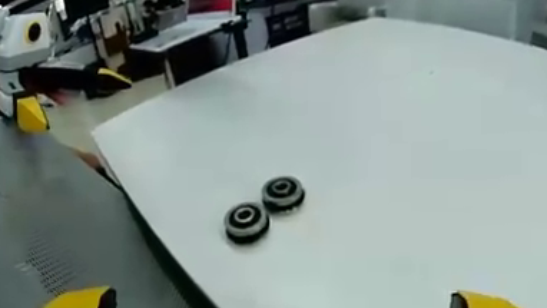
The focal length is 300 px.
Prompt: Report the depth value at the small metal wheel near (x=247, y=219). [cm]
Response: 27.4cm

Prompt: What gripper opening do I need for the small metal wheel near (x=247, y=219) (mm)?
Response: 41mm

